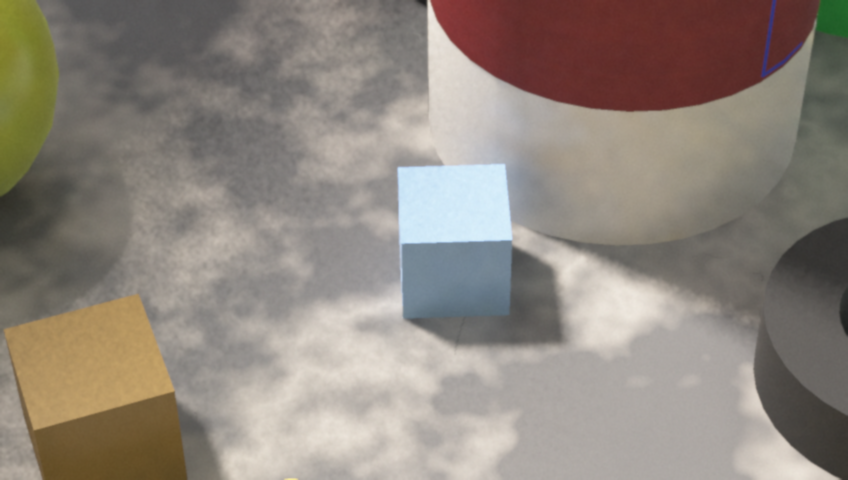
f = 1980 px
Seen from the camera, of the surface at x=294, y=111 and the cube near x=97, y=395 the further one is the surface at x=294, y=111.
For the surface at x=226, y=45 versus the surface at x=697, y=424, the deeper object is the surface at x=226, y=45.
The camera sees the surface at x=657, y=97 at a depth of 41.5 centimeters.
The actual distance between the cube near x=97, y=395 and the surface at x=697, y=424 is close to 12.3 centimeters.
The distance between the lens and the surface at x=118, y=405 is 37.8 centimeters.
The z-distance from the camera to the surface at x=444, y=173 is 42.9 centimeters.
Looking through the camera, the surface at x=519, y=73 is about 42.0 centimeters away.
